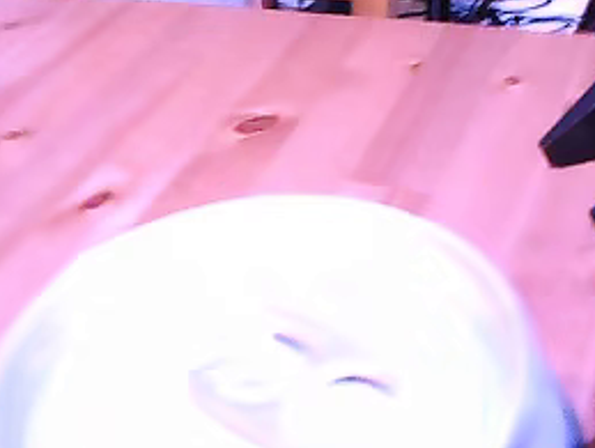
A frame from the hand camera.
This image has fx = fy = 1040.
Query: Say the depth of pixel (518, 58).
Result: around 25.3 in
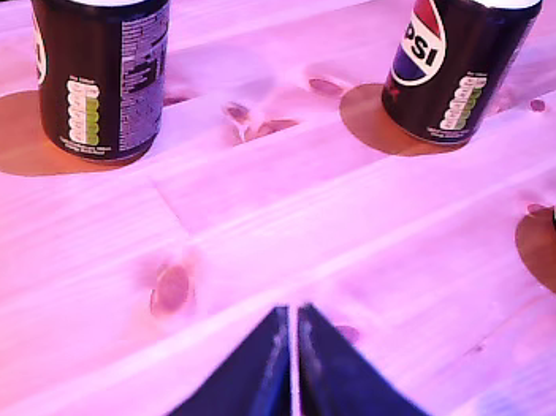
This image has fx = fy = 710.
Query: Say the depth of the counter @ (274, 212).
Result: around 15.4 in
